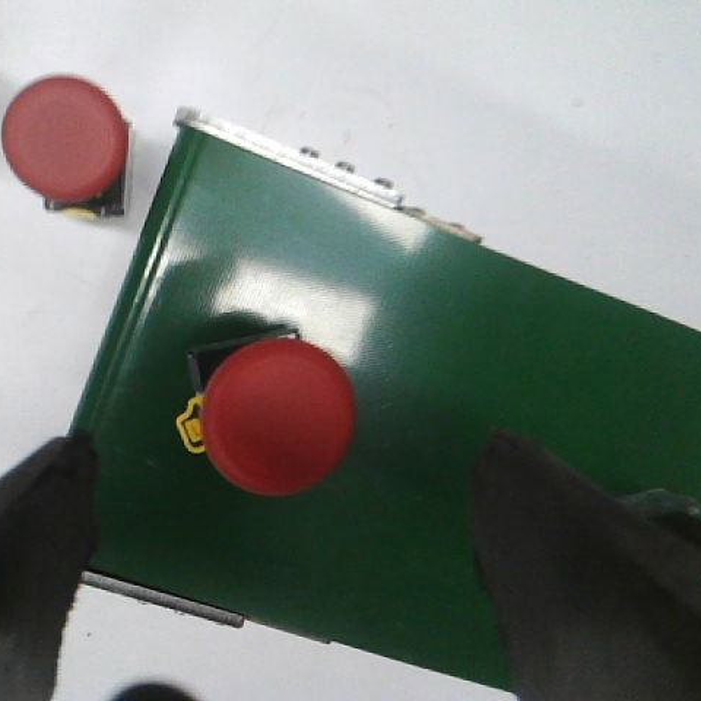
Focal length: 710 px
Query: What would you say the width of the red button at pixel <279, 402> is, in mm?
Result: I'd say 40 millimetres.
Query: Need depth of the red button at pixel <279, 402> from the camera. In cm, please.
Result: Approximately 18.3 centimetres.
